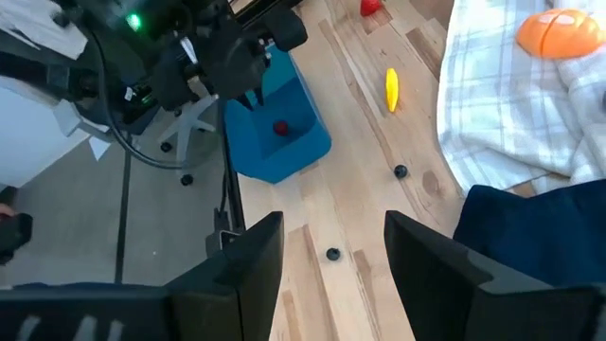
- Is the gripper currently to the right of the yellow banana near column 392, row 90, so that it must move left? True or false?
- False
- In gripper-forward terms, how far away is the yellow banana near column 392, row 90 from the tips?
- Estimated 30.9 cm.
